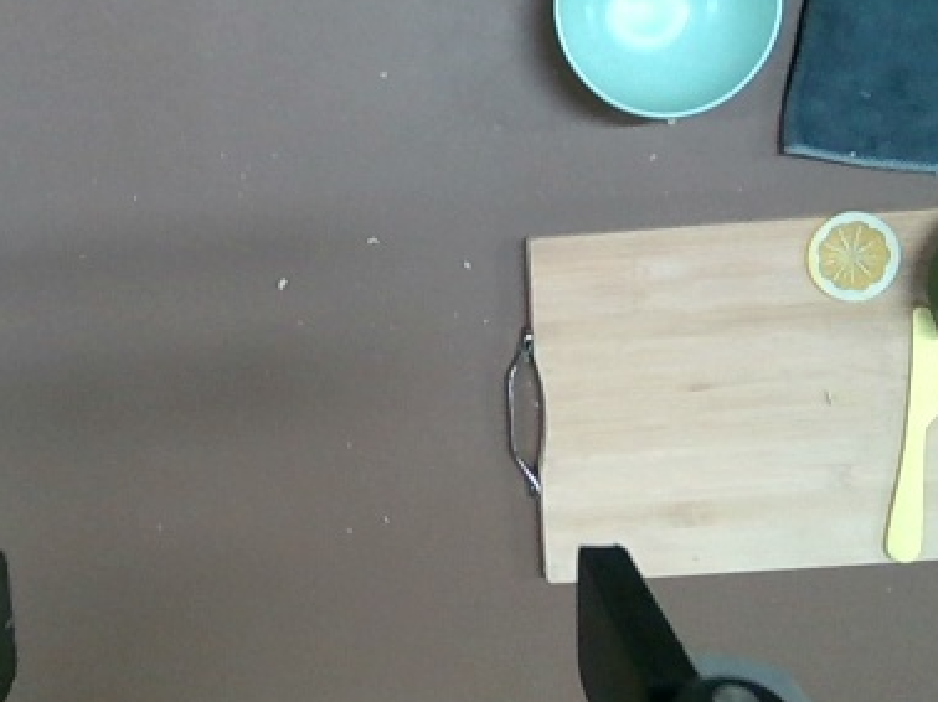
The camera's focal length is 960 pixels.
Based on the image, is the lemon slice less than 30 mm across? Yes or no?
Answer: no
Image-space vertical direction needed to move the lemon slice onto the cutting board at (720, 398): up or down?
Answer: down
